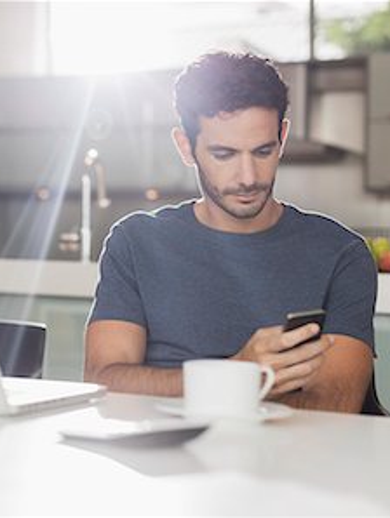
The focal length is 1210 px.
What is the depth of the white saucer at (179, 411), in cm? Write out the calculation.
Edge pixels: (158, 410), (294, 413)
Physical size: about 13.9 cm
Apparent size = sqrt((294 - 158)^2 + (413 - 410)^2) = 136 px
Depth = focal length * physical size / apparent size = 1210 * 13.9 / 136 = 123.7 cm
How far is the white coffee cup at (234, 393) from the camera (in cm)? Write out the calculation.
Edge pixels: (182, 384), (273, 384)
Physical size: about 9.1 cm
Apparent size = 273 - 182 = 91 px
Depth = focal length * physical size / apparent size = 1210 * 9.1 / 91 = 121.0 cm
